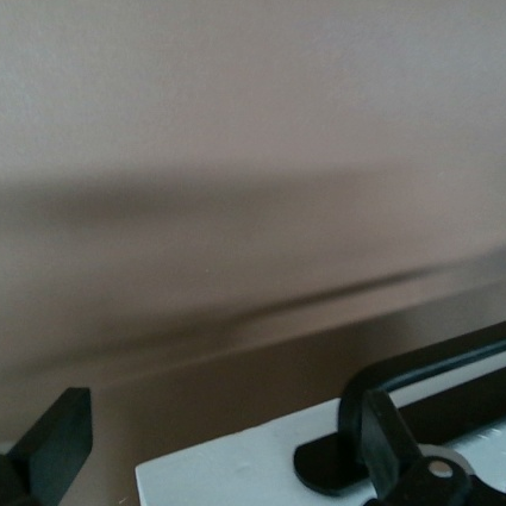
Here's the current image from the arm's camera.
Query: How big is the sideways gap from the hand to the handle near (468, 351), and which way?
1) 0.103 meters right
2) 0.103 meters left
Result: 1)
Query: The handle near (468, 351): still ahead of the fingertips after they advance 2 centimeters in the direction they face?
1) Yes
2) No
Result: 1)
